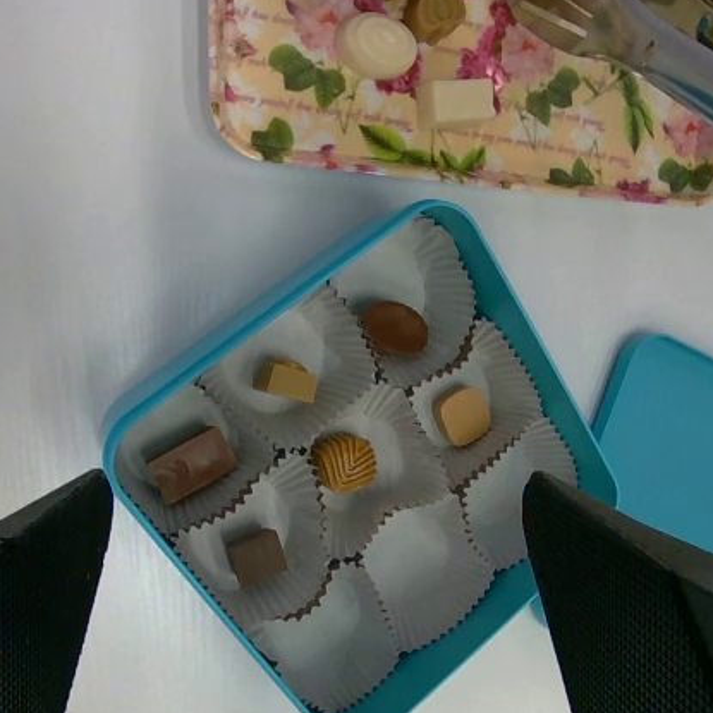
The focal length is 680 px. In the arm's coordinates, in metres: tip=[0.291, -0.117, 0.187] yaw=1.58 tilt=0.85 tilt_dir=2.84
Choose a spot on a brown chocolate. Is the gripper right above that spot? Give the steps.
Brown chocolate: at (195, 464)
Going straight down, the gripper lands at: (198, 422)
Offset right in the image ≈ -0.003 m
Offset up in the image ≈ -0.018 m
Image right, in the arm's axes = (cos(yaw), sin(yaw)) = (cos(1.58), sin(1.58)) = (-0.009, 1.000)
Image up, in the arm's axes = (-sin(yaw), cos(yaw)) = (-1.000, -0.009)
Move = offset right · image right + offset up · image up = -0.003 · (-0.009, 1.000) + (-0.018) · (-1.000, -0.009) = (0.018, -0.003) m
Target = tip + move = (0.291, -0.117) + (0.018, -0.003) = (0.309, -0.120) m
Length of the move = √(0.018² + (-0.003)²) = 0.018 m
Lined up (within 0.02 m)? 0.018 < 0.02, so yes
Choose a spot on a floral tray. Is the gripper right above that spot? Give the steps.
Floral tray: at (579, 127)
Going straight down, the gripper lands at: (198, 422)
Offset right in the image ≈ 0.203 m
Offset up in the image ≈ 0.151 m
Image right, in the arm's axes = (cos(yaw), sin(yaw)) = (cos(1.58), sin(1.58)) = (-0.009, 1.000)
Image up, in the arm's axes = (-sin(yaw), cos(yaw)) = (-1.000, -0.009)
Move = offset right · image right + offset up · image up = 0.203 · (-0.009, 1.000) + 0.151 · (-1.000, -0.009) = (-0.153, 0.202) m
Target = tip + move = (0.291, -0.117) + (-0.153, 0.202) = (0.138, 0.085) m
Length of the move = √((-0.153)² + 0.202²) = 0.253 m
Lined up (within 0.02 m)? 0.253 ≥ 0.02, so no
